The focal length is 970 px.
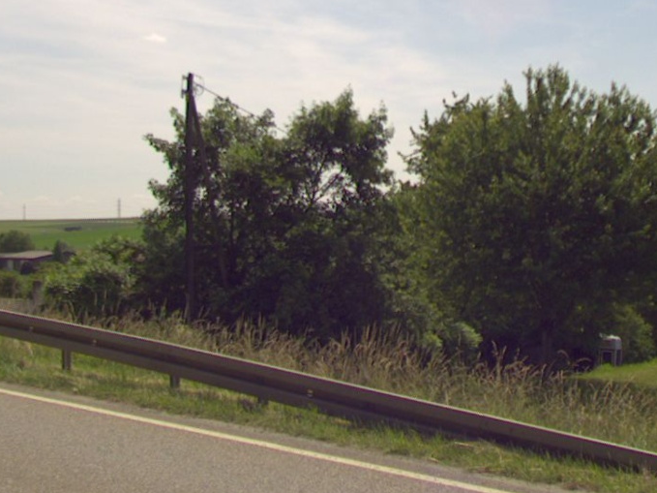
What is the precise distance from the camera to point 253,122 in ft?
120

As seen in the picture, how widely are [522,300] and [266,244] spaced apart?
9.30 m

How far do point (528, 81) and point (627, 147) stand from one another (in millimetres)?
3725

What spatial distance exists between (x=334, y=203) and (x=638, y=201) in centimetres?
1469

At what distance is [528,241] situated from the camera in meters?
24.0

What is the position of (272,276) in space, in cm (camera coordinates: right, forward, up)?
(-182, 3226, -97)

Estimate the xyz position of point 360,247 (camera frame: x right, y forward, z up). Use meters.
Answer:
(1.16, 33.86, -0.02)

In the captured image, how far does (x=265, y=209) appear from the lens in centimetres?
3244

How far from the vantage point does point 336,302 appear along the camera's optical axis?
108 feet

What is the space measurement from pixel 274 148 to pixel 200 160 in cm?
347

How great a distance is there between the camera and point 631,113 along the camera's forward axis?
81.1ft

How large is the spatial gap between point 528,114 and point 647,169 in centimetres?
377

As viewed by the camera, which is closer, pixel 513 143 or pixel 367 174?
pixel 513 143

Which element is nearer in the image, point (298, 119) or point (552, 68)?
point (552, 68)

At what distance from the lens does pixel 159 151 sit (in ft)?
120

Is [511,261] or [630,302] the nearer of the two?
[511,261]

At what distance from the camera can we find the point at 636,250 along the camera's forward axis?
26.3 meters

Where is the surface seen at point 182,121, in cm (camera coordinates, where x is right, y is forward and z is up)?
(-531, 3555, 447)

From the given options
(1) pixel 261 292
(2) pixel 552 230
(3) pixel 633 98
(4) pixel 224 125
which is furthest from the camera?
(4) pixel 224 125

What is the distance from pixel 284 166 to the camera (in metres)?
33.8

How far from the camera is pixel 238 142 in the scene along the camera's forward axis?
127ft

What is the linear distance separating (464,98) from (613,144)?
30.2m

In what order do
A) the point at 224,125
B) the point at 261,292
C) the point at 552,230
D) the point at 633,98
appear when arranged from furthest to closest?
1. the point at 224,125
2. the point at 261,292
3. the point at 633,98
4. the point at 552,230
